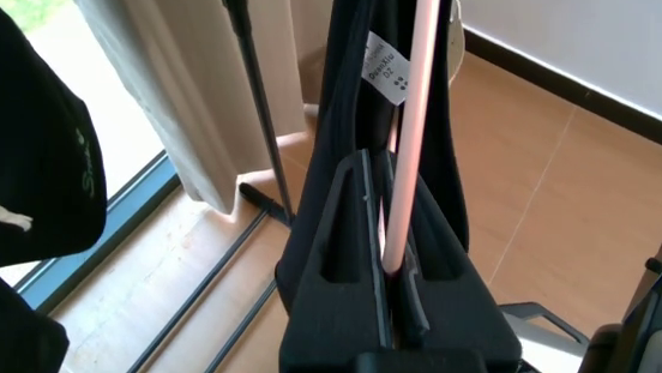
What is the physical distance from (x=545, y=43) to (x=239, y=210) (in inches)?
46.11

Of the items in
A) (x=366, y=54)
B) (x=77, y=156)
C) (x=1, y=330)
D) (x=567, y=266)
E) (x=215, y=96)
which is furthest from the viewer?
(x=567, y=266)

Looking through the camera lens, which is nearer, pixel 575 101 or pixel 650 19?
pixel 650 19

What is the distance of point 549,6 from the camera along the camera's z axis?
3.917 feet

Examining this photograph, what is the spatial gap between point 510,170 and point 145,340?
1.212 m

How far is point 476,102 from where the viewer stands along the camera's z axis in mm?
1415

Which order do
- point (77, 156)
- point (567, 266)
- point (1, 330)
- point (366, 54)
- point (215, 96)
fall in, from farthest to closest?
point (567, 266), point (215, 96), point (77, 156), point (1, 330), point (366, 54)

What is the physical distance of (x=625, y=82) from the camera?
121.7 cm

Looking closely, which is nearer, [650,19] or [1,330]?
[1,330]

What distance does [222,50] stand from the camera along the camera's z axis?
78.8cm

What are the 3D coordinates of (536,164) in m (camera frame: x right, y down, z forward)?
(0.696, -0.073, 1.283)

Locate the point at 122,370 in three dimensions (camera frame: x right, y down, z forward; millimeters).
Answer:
(-540, 478, 1034)

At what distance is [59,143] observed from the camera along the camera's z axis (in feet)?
1.619

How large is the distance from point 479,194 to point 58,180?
111.2 cm

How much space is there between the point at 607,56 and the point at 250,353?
55.30 inches

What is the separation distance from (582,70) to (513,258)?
702 millimetres

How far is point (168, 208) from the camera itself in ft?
4.119

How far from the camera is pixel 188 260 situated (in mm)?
1168

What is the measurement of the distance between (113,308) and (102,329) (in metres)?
0.056

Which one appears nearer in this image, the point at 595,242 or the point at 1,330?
the point at 1,330

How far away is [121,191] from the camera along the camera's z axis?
1.216 metres

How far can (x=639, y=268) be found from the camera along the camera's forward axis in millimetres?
1105

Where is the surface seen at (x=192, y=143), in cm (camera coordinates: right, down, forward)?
(-29.9, -9.4, 85.5)
